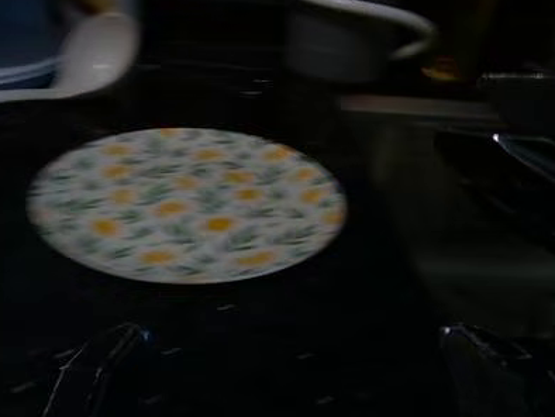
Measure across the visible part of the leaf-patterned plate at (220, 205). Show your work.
True span ≈ 19.5 cm
Endpoints: (28, 205), (345, 205)
Apparent span = 345 - 28 = 317 px
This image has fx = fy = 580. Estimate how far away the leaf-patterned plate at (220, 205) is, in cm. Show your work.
Distance from the camera = focal length · true span / apparent span = 580 · 19.5 / 317 = 35.7 cm
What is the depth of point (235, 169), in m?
0.40
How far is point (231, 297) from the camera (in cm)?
29.2
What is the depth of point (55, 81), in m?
0.51
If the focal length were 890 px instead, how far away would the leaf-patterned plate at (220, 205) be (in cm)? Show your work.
Distance from the camera = focal length · true span / apparent span = 890 · 19.5 / 317 = 54.7 cm
